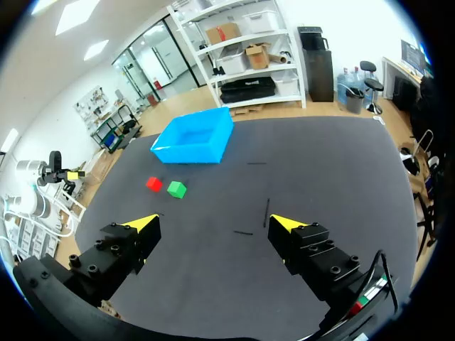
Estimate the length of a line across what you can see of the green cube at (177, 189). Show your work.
True size: about 4.5 cm
Edges: (169, 185), (185, 193)
Apparent size = sqrt((185 - 169)^2 + (193 - 185)^2) = 18 px
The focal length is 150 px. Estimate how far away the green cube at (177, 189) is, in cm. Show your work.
Distance from the camera = focal length * true size / apparent size = 150 * 4.5 / 18 = 37.5 cm
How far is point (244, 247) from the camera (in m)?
0.232
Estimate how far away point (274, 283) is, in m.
0.171
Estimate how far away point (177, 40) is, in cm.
255.2
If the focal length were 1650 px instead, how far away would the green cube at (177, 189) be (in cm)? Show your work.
Distance from the camera = focal length * true size / apparent size = 1650 * 4.5 / 18 = 412.5 cm
